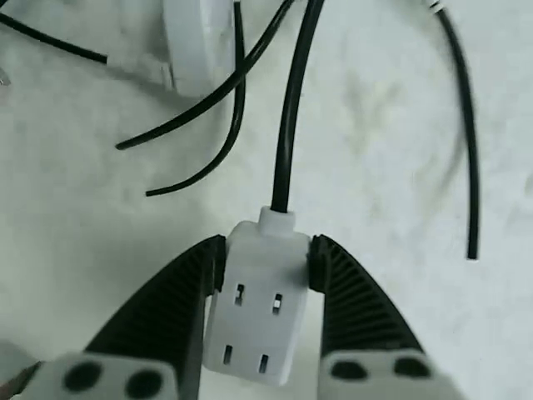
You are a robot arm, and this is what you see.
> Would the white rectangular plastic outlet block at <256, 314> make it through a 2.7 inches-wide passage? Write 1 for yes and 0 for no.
1
